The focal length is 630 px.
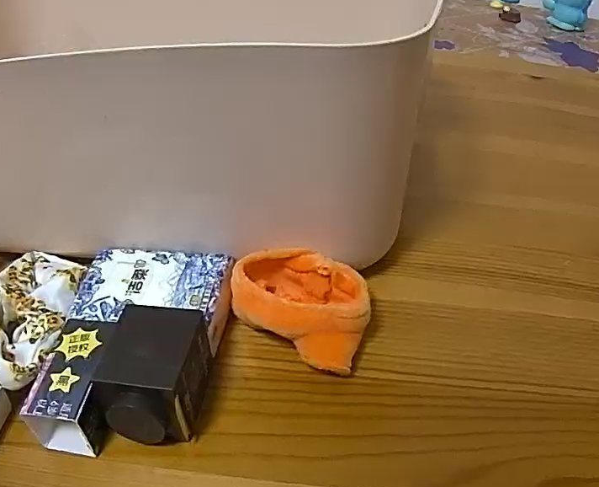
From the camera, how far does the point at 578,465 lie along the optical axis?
0.689 ft

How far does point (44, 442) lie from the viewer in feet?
0.72

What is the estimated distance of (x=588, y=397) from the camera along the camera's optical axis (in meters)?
0.24

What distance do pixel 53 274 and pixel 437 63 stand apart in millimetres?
366

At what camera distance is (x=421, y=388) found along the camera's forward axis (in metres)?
0.24

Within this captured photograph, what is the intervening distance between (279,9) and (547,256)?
0.756 feet

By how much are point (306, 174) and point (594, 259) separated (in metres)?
0.17

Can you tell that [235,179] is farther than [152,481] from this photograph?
Yes

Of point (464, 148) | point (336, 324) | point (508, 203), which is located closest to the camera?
point (336, 324)

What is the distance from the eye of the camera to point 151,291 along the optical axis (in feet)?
0.84

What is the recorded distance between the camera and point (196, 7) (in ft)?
1.33

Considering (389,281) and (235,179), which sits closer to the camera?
(235,179)

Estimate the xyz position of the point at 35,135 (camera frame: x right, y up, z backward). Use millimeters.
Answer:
(-110, 50, -248)

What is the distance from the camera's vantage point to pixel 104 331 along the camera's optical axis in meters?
0.24

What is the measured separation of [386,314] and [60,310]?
0.14 m

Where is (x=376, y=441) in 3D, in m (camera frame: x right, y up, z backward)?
(0.029, -0.072, -0.222)

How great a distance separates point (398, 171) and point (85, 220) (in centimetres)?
14.1

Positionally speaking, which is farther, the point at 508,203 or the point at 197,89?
the point at 508,203

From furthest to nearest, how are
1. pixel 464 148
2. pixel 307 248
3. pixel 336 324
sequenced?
pixel 464 148 → pixel 307 248 → pixel 336 324

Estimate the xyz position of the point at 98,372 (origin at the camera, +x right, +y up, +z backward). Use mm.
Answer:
(-72, -44, -212)

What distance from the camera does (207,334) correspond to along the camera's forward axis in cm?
24.0

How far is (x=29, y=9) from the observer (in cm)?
40.7

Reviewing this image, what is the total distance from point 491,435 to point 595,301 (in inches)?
4.08
